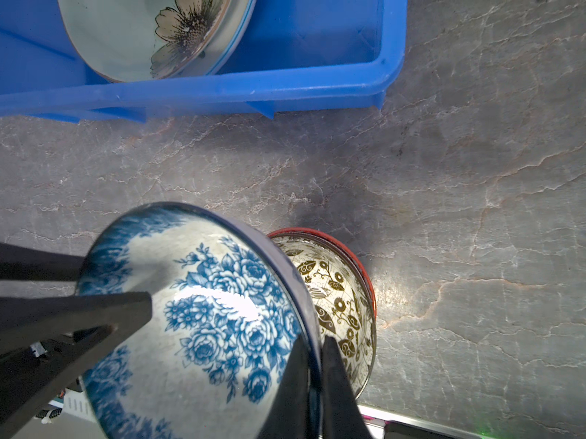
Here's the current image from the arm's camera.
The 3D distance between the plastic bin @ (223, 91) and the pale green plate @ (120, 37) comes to 17.2 cm.
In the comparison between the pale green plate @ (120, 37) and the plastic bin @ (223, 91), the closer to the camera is the plastic bin.
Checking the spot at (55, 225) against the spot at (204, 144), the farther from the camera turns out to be the spot at (55, 225).
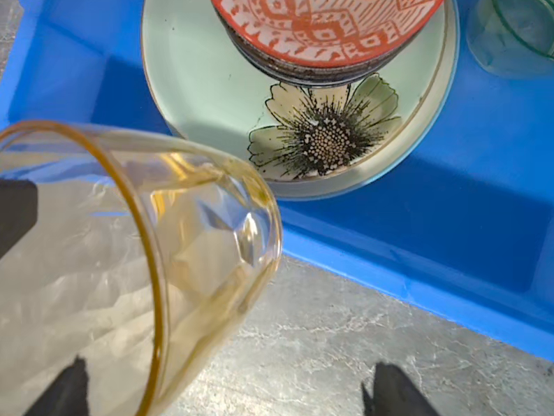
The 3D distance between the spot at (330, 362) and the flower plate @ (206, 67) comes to 21.1 cm.
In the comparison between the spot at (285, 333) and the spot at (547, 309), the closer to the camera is the spot at (547, 309).
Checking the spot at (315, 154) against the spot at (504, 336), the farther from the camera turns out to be the spot at (315, 154).
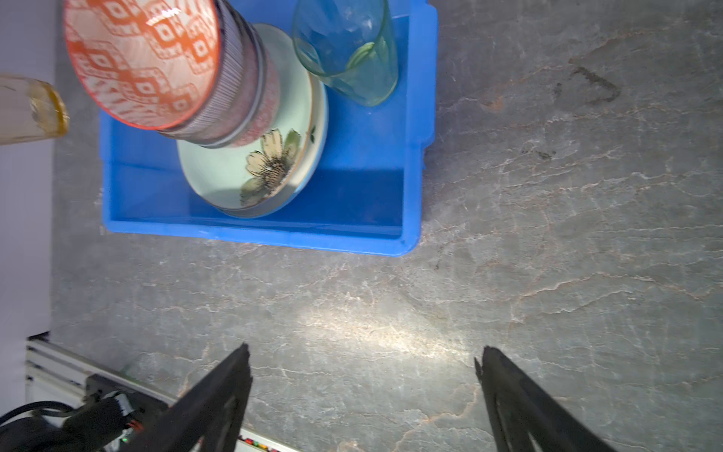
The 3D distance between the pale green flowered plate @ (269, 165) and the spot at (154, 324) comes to 34.6 cm.
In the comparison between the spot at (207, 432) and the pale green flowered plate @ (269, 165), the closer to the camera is the spot at (207, 432).
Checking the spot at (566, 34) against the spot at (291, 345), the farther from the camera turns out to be the spot at (291, 345).
